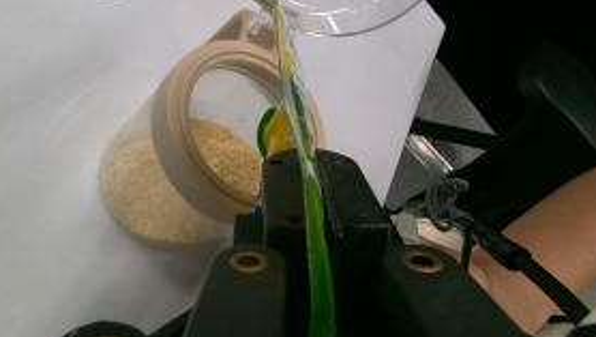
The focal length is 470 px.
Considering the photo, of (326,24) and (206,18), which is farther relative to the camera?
(206,18)

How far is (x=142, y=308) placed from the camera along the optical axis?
0.777 ft

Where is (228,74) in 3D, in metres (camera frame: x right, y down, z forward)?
(-0.032, -0.043, 0.212)

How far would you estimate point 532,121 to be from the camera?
0.440 meters

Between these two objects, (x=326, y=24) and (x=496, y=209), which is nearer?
(x=326, y=24)

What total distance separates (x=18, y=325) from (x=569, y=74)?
46.0cm

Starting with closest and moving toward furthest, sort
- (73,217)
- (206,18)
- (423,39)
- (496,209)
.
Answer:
1. (73,217)
2. (206,18)
3. (423,39)
4. (496,209)

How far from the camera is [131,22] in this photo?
0.280 meters

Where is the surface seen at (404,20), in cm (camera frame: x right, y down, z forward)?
(10.2, -14.3, 46.5)

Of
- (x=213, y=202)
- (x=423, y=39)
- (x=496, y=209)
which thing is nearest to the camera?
(x=213, y=202)

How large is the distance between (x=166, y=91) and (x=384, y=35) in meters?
0.303

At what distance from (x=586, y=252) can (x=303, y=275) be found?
11.47 inches

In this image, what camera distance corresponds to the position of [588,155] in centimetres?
41.3

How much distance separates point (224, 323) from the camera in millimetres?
61

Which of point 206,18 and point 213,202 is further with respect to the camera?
point 206,18

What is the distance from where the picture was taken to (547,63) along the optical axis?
1.367 ft

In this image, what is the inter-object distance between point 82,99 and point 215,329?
0.736 feet

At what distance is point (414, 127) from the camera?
5.015 feet

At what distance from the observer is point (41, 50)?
0.240 m

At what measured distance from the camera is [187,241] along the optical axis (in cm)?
24.0

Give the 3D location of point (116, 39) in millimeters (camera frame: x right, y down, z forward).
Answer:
(-108, -76, 270)

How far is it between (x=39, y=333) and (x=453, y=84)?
160.1 cm

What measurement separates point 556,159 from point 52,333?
0.419 metres
